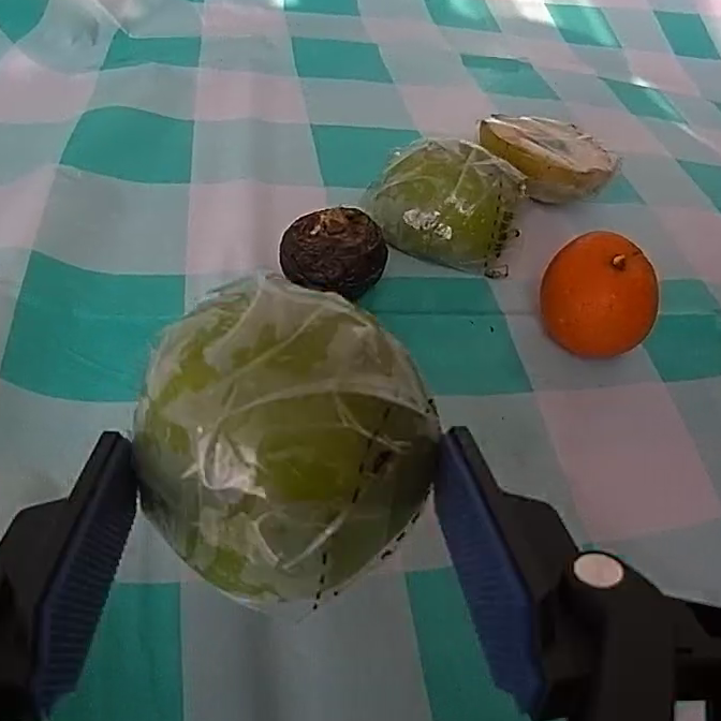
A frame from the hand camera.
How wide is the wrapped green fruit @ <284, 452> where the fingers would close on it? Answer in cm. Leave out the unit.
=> 5.3
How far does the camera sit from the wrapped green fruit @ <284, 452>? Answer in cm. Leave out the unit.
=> 9.7
